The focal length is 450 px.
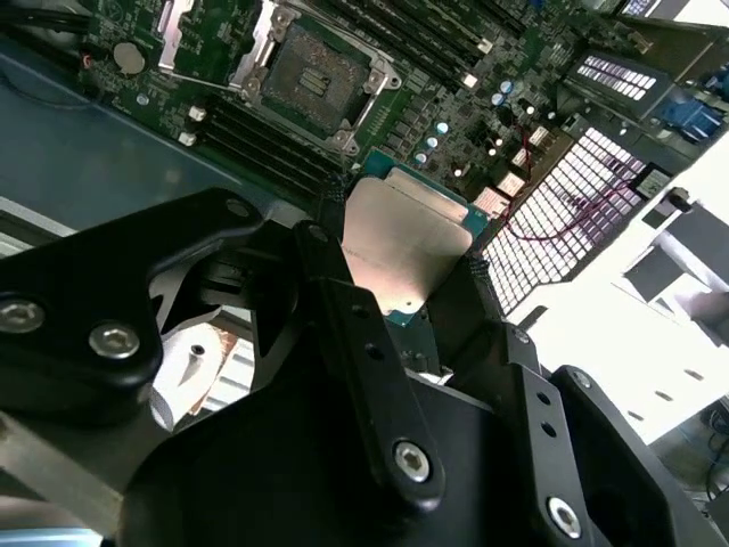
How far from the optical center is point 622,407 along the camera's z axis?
1.677 ft

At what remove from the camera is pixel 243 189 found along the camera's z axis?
0.340 m

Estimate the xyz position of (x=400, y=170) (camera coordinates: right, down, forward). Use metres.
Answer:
(0.011, -0.030, 0.133)

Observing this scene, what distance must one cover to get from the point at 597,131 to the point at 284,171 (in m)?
0.215

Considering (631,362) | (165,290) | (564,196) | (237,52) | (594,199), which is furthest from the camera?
(631,362)

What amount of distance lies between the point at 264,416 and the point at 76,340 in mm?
28

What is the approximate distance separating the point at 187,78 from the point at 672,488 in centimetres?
33.2

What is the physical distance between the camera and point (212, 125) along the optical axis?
32.3 centimetres

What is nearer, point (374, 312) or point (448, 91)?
point (374, 312)

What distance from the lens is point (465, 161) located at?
336 millimetres

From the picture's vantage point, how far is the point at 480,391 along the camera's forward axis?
0.348 ft

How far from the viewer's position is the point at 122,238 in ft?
0.265

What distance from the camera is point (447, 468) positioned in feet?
0.235

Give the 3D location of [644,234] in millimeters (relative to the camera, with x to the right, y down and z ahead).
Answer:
(126, -17, 200)

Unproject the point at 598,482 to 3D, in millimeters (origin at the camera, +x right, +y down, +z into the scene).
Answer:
(48, 43, 92)

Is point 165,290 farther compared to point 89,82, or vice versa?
point 89,82

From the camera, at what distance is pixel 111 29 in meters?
0.294

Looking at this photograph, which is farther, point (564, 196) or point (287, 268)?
point (564, 196)

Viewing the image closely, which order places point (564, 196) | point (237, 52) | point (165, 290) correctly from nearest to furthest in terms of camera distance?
point (165, 290), point (564, 196), point (237, 52)

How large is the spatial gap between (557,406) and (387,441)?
47 millimetres

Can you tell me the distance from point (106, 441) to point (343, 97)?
0.291 m

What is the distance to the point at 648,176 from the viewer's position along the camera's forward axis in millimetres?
203

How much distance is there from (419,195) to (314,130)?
0.693ft
